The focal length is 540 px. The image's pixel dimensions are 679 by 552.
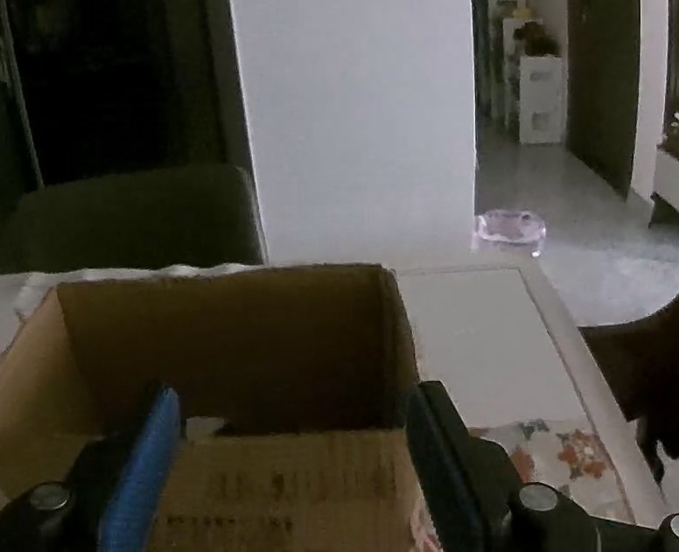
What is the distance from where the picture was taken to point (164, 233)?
2.290ft

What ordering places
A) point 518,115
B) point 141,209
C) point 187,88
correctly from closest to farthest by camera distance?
point 141,209, point 187,88, point 518,115

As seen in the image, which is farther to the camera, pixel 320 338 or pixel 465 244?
pixel 465 244

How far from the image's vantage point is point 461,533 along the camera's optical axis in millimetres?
81

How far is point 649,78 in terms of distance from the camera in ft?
6.94

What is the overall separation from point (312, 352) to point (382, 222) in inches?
45.43

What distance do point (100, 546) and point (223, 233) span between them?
64.8cm

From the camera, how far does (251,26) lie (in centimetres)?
121.6

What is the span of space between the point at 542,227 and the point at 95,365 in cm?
164.7

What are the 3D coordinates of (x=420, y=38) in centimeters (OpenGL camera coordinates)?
(21.0, 58.4, -124.1)

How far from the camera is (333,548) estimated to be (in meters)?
0.26

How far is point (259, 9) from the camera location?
119.5cm

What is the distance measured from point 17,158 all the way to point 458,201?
1.38m

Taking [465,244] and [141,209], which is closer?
[141,209]

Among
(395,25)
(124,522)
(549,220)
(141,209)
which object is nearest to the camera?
(124,522)

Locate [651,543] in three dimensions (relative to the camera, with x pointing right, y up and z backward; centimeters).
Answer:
(5.2, -4.5, -7.1)

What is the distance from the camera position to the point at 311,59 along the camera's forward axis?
1264 mm

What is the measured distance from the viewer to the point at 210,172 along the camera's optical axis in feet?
2.29

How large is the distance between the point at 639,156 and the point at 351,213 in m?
1.76

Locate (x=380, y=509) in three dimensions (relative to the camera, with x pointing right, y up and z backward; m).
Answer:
(0.021, -0.111, -0.239)

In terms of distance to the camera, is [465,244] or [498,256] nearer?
[498,256]

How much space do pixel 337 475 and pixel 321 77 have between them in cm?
121.3

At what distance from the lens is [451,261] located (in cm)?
64.2
